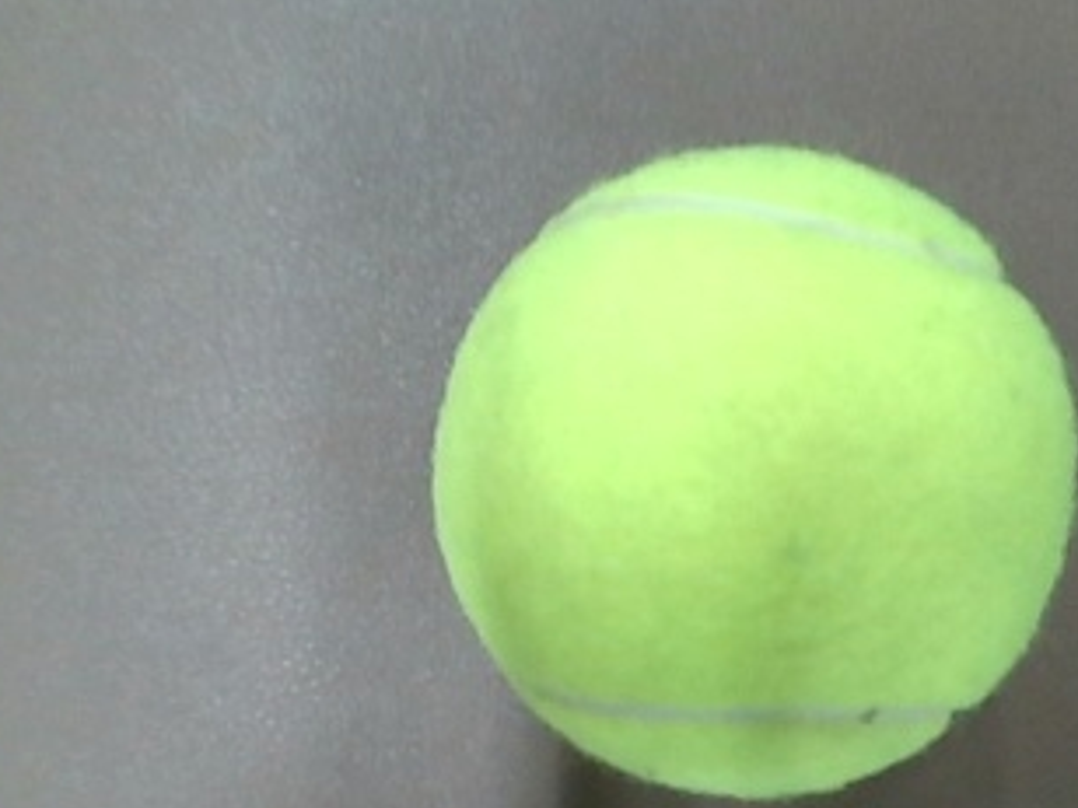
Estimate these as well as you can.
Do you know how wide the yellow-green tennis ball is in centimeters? About 6.3 cm.
